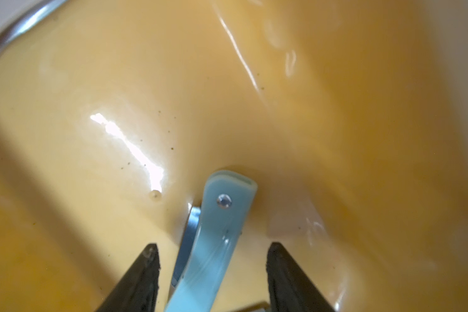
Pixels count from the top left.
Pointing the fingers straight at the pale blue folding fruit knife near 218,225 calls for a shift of 0.4 cm right and 1.0 cm up.
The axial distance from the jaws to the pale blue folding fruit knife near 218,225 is 0.8 cm.
